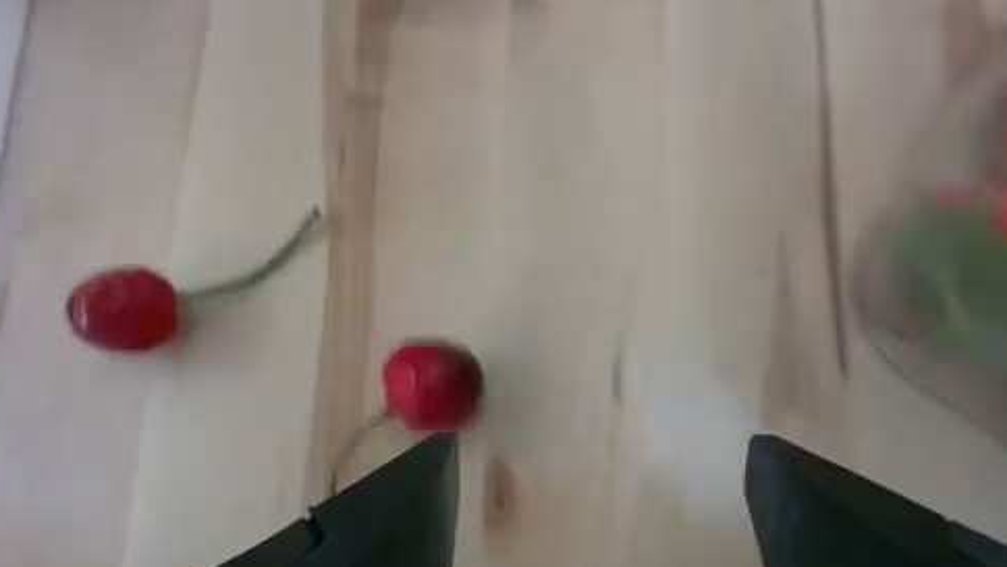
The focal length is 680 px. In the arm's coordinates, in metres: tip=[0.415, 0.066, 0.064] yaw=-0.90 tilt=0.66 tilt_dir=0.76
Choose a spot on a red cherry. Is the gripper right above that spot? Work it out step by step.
Red cherry: pixel (434, 370)
Going straight down, the gripper lands at: (602, 492)
Error right in the image: about -0.036 m
Error up in the image: about 0.025 m
Image right, in the arm's axes = (cos(yaw), sin(yaw)) = (cos(-0.90), sin(-0.90)) = (0.622, -0.783)
Image up, in the arm's axes = (-sin(yaw), cos(yaw)) = (0.783, 0.622)
Move = error right * image right + error up * image up = -0.036 * (0.622, -0.783) + 0.025 * (0.783, 0.622) = (-0.003, 0.044) m
Goal = tip + move = (0.415, 0.066) + (-0.003, 0.044) = (0.412, 0.110) m
Distance to move = sqrt((-0.003)^2 + 0.044^2) = 0.044 m
Lined up (within 0.02 m)? 0.044 >= 0.02, so no
